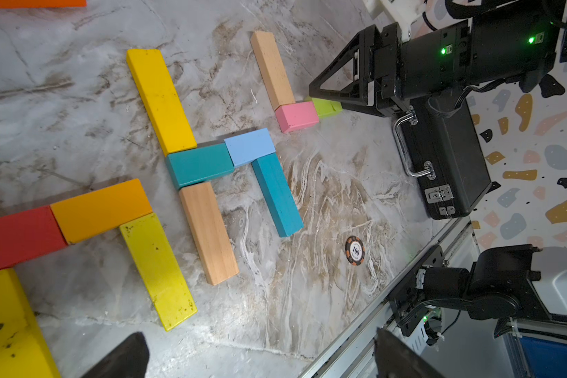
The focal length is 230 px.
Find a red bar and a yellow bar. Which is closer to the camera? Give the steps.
Red bar: pixel (33, 240), depth ≈ 15.3 cm
Yellow bar: pixel (144, 236), depth ≈ 18.8 cm
Depths: 15.3 < 18.8
Closer: red bar
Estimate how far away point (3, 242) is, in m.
0.145
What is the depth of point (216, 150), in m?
0.231
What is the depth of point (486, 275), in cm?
31.0
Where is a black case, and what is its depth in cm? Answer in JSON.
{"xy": [442, 141], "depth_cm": 41.8}
